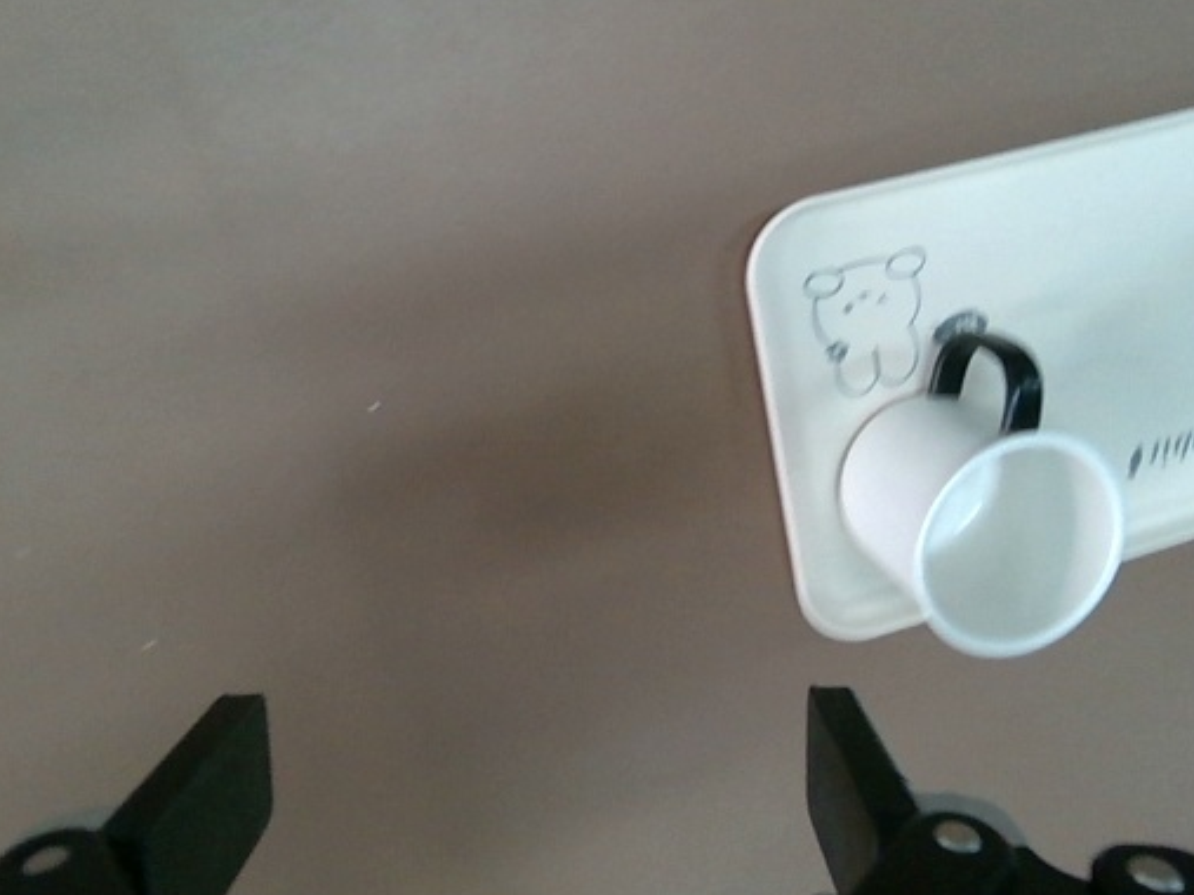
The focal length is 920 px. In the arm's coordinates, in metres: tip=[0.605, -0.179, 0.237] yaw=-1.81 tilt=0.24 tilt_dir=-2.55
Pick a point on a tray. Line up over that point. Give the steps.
Tray: pixel (1155, 255)
Going straight down, the gripper lands at: (477, 376)
Gap right in the picture ≈ 0.332 m
Gap up in the picture ≈ 0.038 m
Picture right, in the arm's axes = (cos(yaw), sin(yaw)) = (cos(-1.81), sin(-1.81)) = (-0.237, -0.972)
Picture up, in the arm's axes = (-sin(yaw), cos(yaw)) = (0.972, -0.237)
Move = gap right * picture right + gap up * picture up = 0.332 * (-0.237, -0.972) + 0.038 * (0.972, -0.237) = (-0.042, -0.332) m
Goal = tip + move = (0.605, -0.179) + (-0.042, -0.332) = (0.563, -0.511) m
Distance to move = sqrt((-0.042)^2 + (-0.332)^2) = 0.335 m
Lined up before the move (within 0.02 m)? 0.335 >= 0.02, so no
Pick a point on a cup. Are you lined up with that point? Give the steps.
Cup: pixel (987, 521)
Going straight down, the gripper lands at: (477, 376)
Gap right in the picture ≈ 0.248 m
Gap up in the picture ≈ -0.091 m
Picture right, in the arm's axes = (cos(yaw), sin(yaw)) = (cos(-1.81), sin(-1.81)) = (-0.237, -0.972)
Picture up, in the arm's axes = (-sin(yaw), cos(yaw)) = (0.972, -0.237)
Move = gap right * picture right + gap up * picture up = 0.248 * (-0.237, -0.972) + (-0.091) * (0.972, -0.237) = (-0.147, -0.219) m
Goal = tip + move = (0.605, -0.179) + (-0.147, -0.219) = (0.458, -0.398) m
Distance to move = sqrt((-0.147)^2 + (-0.219)^2) = 0.264 m
Lined up (within 0.02 m)? 0.264 >= 0.02, so no
